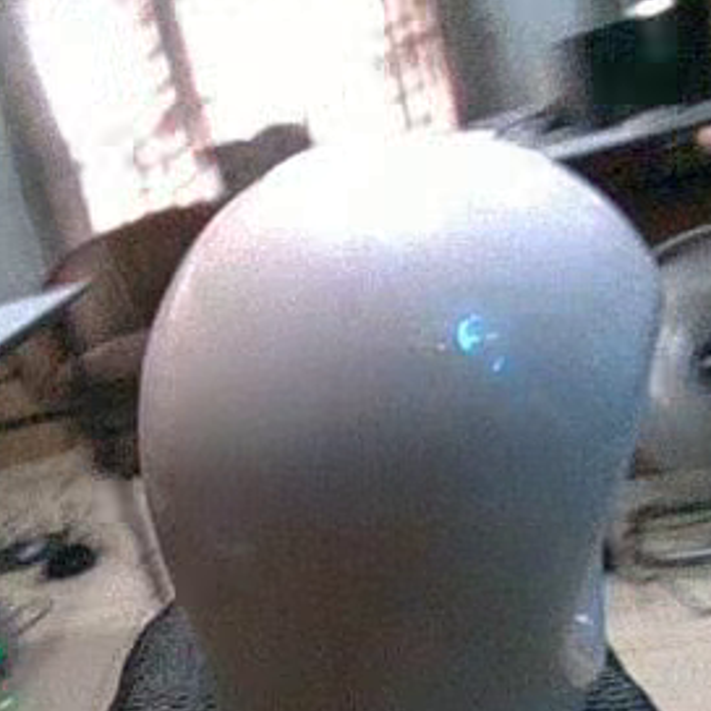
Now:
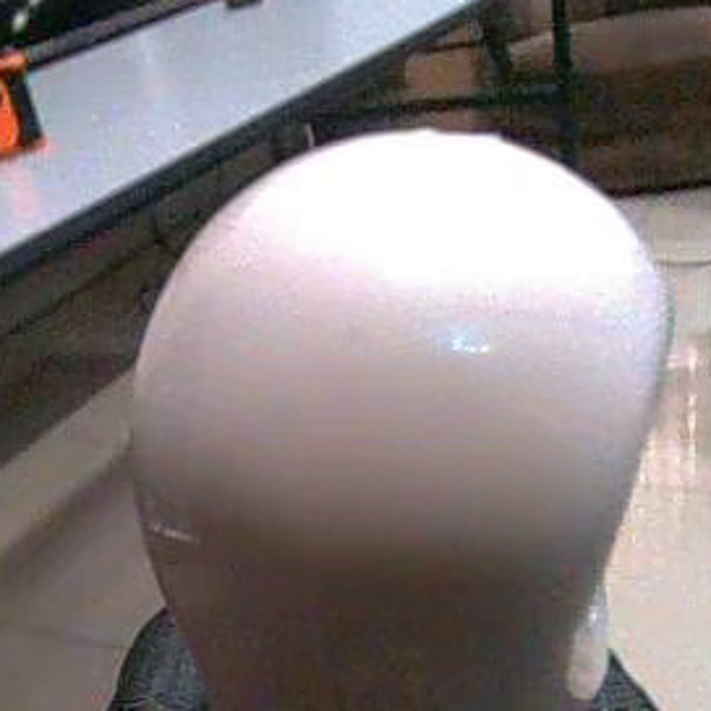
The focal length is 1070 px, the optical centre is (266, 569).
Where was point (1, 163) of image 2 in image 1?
out of view
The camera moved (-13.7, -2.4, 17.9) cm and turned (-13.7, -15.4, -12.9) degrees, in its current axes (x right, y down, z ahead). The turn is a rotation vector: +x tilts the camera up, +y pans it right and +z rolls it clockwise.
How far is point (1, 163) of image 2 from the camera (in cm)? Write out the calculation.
Match in image 1: out of view, so can't triangulate
Depth by eye ≈ 98.1 cm
